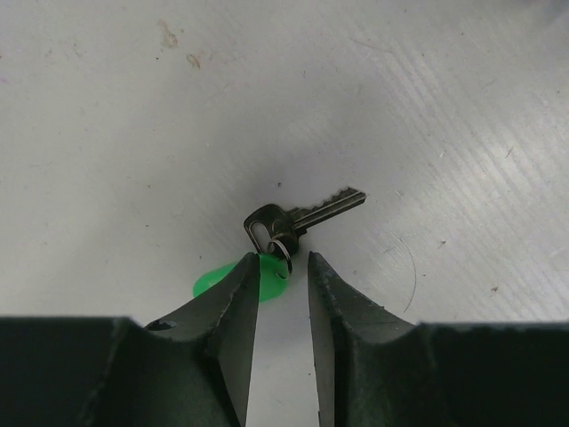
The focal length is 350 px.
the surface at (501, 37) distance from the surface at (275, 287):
12.5 cm
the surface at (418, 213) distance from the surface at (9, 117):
18.7 cm
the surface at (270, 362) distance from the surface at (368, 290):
6.3 cm
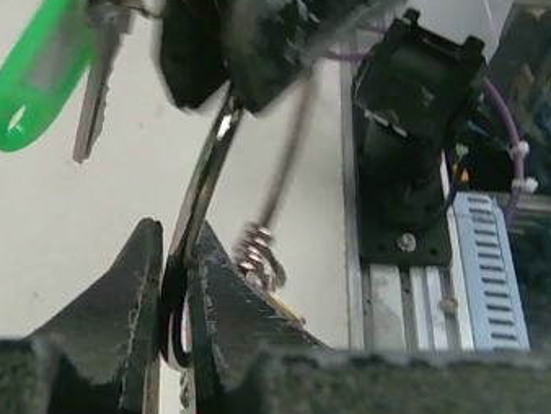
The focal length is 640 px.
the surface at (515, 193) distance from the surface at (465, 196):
4.2 cm
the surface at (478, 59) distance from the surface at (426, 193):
13.2 cm
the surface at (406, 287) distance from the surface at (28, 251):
29.6 cm
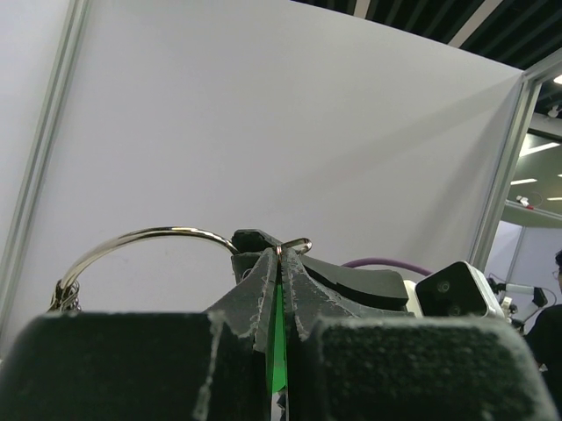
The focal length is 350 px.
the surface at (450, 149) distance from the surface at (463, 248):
22.2 cm
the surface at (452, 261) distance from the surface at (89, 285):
83.7 cm
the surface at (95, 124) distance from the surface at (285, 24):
48.1 cm
